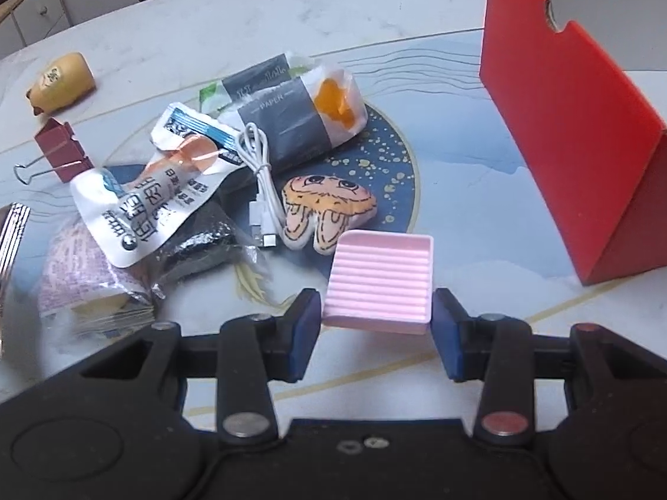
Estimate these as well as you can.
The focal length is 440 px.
Query: Would the centre of the photo get closer to the open red cardboard box at pixel (623, 159) if the open red cardboard box at pixel (623, 159) were nudged slightly leftward?
Result: yes
Query: Looking at a transparency of this image from the side where it reads correctly, is the open red cardboard box at pixel (623, 159) to the left or right?
Result: right
